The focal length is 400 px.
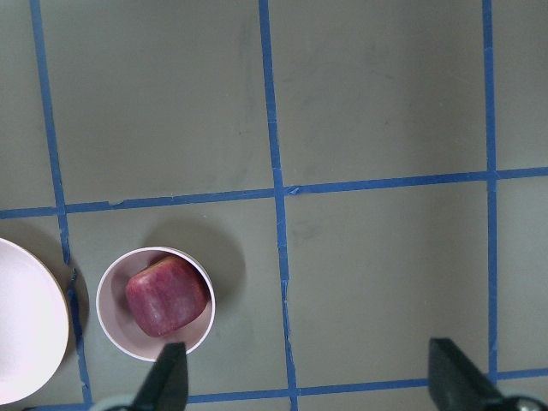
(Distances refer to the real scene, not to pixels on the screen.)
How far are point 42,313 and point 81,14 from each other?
1.087ft

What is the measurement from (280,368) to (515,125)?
377 millimetres

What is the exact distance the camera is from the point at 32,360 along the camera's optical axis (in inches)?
17.73

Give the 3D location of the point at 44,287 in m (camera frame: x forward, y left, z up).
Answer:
(0.442, 0.258, -0.090)

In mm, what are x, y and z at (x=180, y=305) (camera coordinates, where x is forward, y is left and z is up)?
(387, 92, -96)

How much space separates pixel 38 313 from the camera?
44.8cm

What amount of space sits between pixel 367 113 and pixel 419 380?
0.314 metres

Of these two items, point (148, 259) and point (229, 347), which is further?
point (229, 347)

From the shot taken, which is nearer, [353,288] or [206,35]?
[206,35]

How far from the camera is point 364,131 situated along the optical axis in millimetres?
431

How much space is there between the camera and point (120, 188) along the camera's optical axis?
43.8 cm

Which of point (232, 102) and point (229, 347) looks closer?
point (232, 102)

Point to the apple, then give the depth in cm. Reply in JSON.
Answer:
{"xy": [169, 297], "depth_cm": 38.5}

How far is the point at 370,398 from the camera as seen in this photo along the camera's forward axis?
466mm

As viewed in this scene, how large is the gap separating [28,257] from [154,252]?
13.3cm

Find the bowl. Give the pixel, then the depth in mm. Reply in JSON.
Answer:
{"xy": [110, 318], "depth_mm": 406}

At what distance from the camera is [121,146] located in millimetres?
434

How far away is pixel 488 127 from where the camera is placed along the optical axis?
0.431m

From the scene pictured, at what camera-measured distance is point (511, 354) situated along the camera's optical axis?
46.1cm
